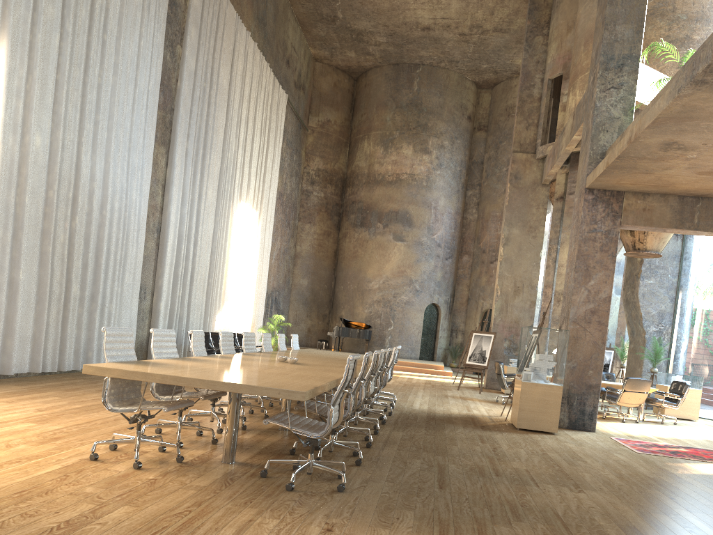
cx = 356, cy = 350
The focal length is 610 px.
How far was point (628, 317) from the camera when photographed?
16843 millimetres

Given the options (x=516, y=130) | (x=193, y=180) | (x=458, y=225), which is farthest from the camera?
(x=458, y=225)

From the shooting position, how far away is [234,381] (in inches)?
167

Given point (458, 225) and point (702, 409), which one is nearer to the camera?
point (458, 225)

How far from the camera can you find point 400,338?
23.6m

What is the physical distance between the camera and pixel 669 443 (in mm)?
9436

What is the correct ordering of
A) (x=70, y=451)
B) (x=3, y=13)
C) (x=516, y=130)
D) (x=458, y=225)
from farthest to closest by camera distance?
(x=458, y=225)
(x=516, y=130)
(x=3, y=13)
(x=70, y=451)

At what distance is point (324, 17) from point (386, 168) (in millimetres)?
5648

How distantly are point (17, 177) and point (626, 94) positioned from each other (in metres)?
9.09

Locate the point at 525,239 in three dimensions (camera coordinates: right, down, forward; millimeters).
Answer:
(4586, -2995, 16621)

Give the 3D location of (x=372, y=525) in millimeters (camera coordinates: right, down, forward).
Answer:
(102, 1098, 3833)

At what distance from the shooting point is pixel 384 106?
933 inches

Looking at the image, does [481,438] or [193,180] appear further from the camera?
[193,180]

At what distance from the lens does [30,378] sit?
8911mm

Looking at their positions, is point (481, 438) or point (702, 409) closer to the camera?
point (481, 438)

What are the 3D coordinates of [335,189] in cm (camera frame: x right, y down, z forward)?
(-84, -661, 2510)

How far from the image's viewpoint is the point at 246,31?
52.0ft

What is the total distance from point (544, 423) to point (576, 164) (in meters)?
9.27

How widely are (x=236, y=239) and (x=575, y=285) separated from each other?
1000cm

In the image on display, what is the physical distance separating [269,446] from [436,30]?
19.2m

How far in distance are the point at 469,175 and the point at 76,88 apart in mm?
18411

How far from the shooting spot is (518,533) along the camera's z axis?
4.00 meters

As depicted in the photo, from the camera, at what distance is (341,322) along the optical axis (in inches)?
970
